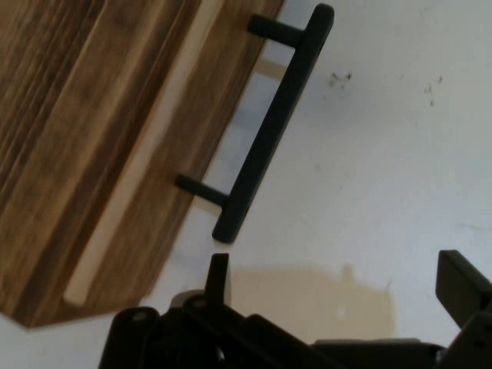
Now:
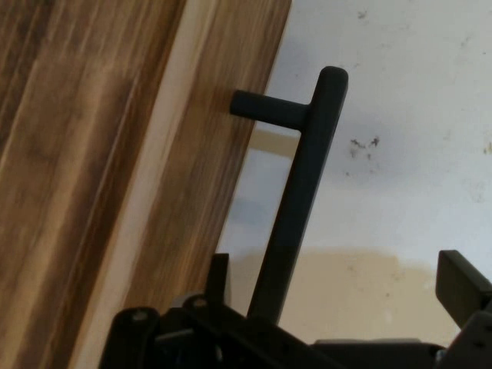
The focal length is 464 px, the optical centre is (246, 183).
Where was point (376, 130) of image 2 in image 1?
[350, 67]
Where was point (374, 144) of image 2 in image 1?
[348, 78]
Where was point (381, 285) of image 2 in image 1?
[336, 180]
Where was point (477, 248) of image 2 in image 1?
[408, 160]
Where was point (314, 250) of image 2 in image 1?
[291, 151]
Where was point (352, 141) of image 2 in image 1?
[332, 75]
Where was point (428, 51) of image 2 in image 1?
[397, 15]
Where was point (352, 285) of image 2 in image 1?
[315, 178]
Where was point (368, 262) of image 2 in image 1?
[329, 163]
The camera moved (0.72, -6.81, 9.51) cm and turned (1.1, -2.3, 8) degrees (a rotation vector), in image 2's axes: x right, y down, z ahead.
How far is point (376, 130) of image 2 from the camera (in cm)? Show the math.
Same point in image 1: (350, 67)
Lens distortion: small
With the camera's turn undone = (350, 67) rotated by (-1.1, 2.3, -8) degrees = (352, 61)
Parallax in y = 61 - 130 = -69 px
Pixels from centre = 61 - 183 = -122 px
Depth = (focal length * move down - pixels from centre * move ahead) / parallax = (464 * (-6.81) - (-122) * 9.51) / (-69) = (-3159.84 - (-1160.22)) / (-69) = -1999.62 / (-69) = 29.0 cm
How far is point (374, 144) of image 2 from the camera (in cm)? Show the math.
Same point in image 1: (348, 78)
Lens distortion: small
With the camera's turn undone = (348, 78) rotated by (-1.1, 2.3, -8) degrees = (352, 72)
Parallax in y = 72 - 144 = -72 px
Pixels from centre = 72 - 183 = -111 px
Depth = (focal length * move down - pixels from centre * move ahead) / parallax = (464 * (-6.81) - (-111) * 9.51) / (-72) = (-3159.84 - (-1055.61)) / (-72) = -2104.23 / (-72) = 29.2 cm
